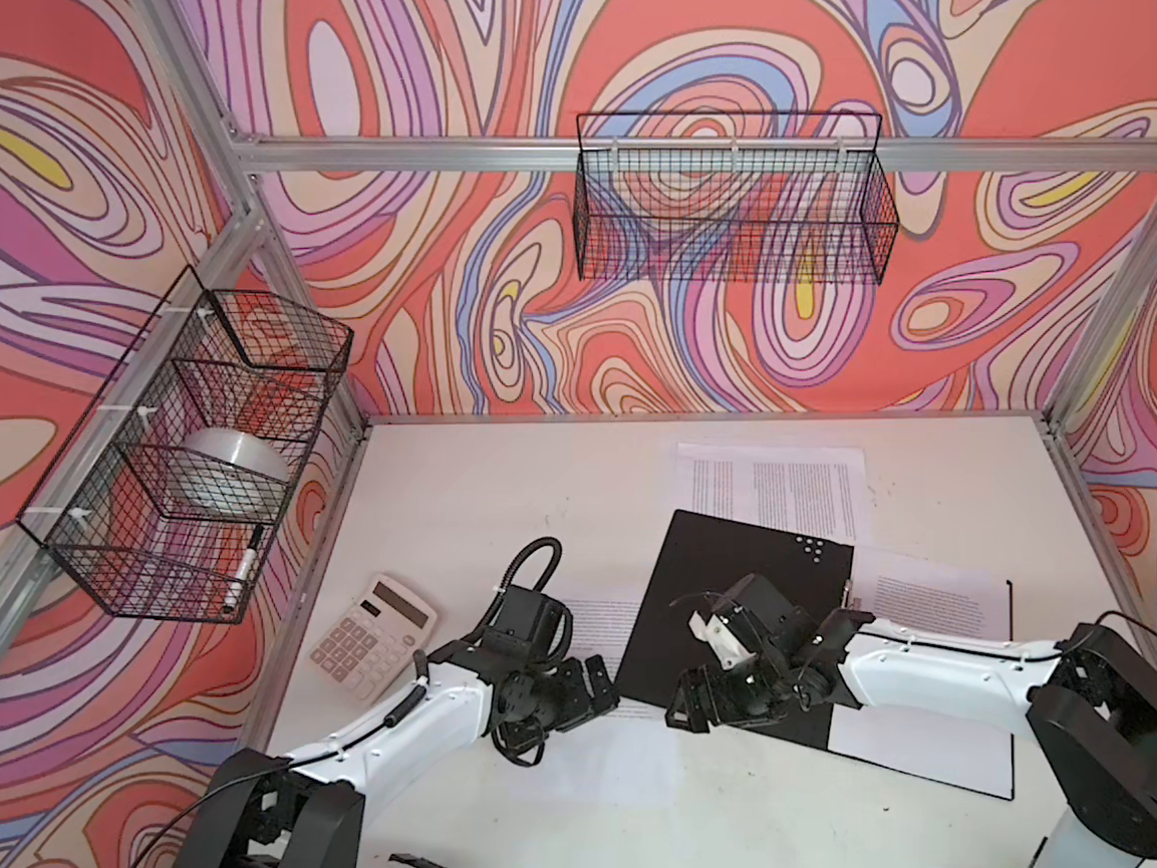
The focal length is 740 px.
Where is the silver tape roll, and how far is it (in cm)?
(240, 472), 70.8 cm
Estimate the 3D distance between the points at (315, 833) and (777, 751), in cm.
57.3
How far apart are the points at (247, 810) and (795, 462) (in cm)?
89.3
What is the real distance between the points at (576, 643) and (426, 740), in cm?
42.5
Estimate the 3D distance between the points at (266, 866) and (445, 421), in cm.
90.7
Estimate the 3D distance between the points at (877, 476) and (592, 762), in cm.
61.4
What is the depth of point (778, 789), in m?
0.861
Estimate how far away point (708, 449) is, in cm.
120.8
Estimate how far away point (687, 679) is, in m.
0.791
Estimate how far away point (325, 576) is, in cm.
103.3
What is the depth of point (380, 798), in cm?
49.5
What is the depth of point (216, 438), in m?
0.759
